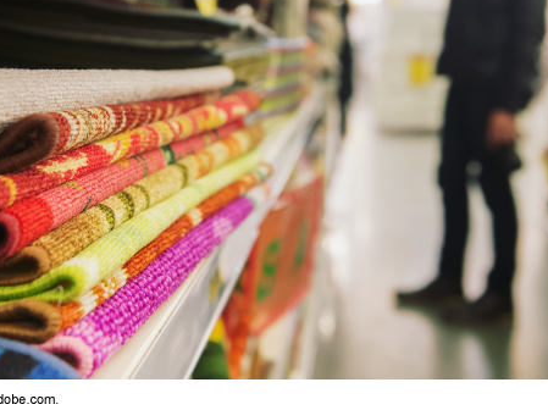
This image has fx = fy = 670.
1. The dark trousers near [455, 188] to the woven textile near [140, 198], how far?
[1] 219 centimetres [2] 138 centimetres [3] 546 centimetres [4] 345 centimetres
[1]
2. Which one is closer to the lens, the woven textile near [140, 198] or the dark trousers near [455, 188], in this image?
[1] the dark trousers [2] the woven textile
[2]
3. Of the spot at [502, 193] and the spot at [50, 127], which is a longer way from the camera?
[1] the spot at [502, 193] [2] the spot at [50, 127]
[1]
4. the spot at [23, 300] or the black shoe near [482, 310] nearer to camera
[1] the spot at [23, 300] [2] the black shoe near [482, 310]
[1]
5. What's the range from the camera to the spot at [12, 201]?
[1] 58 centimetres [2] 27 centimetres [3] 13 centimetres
[1]
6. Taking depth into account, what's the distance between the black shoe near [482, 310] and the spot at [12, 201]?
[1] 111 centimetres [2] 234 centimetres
[2]
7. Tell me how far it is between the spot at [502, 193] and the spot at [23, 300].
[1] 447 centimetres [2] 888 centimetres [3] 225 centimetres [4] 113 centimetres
[3]
